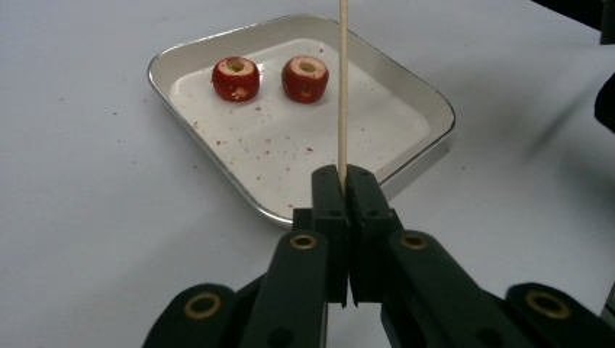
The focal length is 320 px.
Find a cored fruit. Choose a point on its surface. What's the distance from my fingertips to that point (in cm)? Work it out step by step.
Where the fingertips would meet: pixel (334, 195), depth ≈ 11.4 cm
Cored fruit: pixel (235, 76), depth ≈ 18.5 cm
Forward = object depth - fingertip depth = 18.5 - 11.4 = 7.1 cm
Right of the fingertips ≈ -5.2 cm
Down from the fingertips ≈ -6.5 cm
Straight-line distance = √(forward² + right² + down²) = √(7.1² + (-5.2)² + (-6.5)²) = 10.9 cm
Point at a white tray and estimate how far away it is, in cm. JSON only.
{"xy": [267, 137], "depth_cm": 18.3}
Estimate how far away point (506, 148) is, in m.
0.216
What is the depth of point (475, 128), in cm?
22.4
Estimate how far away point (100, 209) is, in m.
0.144
